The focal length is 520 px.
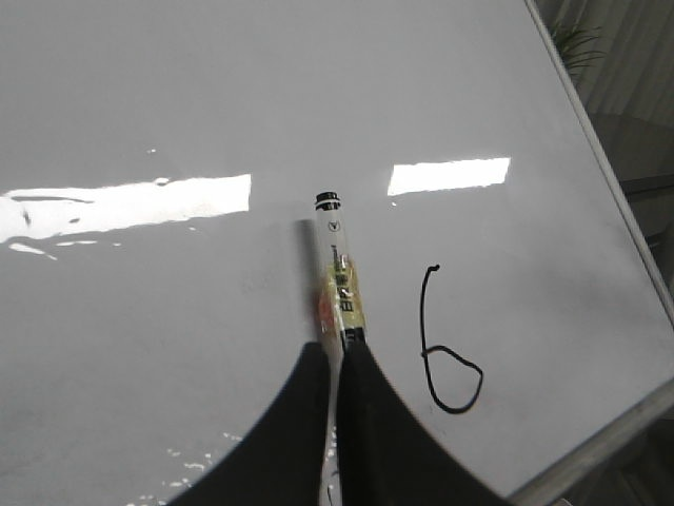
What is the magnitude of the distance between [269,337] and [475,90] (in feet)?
1.01

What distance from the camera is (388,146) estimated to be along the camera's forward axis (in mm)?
381

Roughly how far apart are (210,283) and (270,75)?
145mm

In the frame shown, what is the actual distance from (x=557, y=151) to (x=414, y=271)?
252 millimetres

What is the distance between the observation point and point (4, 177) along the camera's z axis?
0.772ft

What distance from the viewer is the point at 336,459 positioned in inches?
4.25

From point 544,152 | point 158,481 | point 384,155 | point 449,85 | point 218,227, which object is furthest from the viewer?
point 544,152

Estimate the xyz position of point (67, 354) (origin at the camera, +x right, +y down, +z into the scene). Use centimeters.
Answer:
(-11.8, 5.4, 22.9)

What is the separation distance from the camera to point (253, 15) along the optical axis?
34.4 centimetres

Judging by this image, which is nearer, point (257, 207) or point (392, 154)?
point (257, 207)

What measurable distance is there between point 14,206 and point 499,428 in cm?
31.2

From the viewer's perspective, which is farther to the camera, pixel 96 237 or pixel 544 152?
pixel 544 152

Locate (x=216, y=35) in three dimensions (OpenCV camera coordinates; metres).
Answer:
(-0.075, -0.121, 0.322)

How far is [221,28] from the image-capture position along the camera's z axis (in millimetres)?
327

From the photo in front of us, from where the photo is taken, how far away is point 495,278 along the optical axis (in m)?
0.40

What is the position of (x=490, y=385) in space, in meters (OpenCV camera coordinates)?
(0.105, 0.105, 0.359)

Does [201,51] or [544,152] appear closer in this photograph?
[201,51]

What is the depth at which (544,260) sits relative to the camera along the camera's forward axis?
0.44m

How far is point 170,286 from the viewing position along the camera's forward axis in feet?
0.86

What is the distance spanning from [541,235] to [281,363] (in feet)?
0.90

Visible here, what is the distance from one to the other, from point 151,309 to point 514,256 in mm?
286

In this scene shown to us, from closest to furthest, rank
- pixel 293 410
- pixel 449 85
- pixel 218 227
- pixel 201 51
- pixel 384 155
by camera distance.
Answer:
pixel 293 410
pixel 218 227
pixel 201 51
pixel 384 155
pixel 449 85

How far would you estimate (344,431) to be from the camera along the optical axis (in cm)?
9.4
